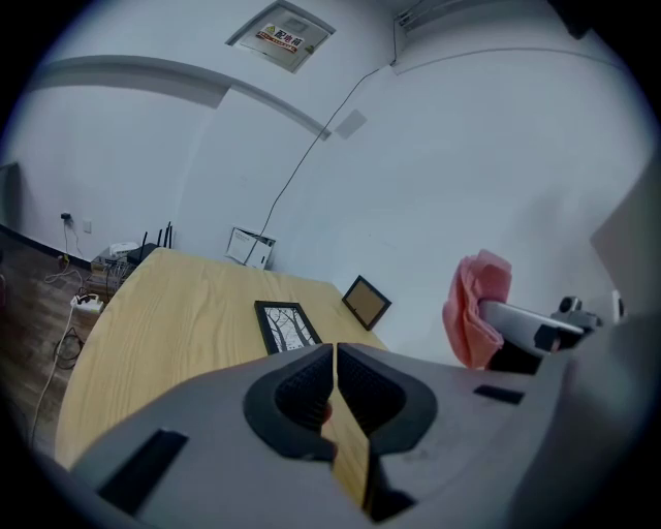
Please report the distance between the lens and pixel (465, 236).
313 mm.
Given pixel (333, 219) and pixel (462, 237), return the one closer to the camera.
Pixel (462, 237).
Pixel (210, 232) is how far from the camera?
830 mm.
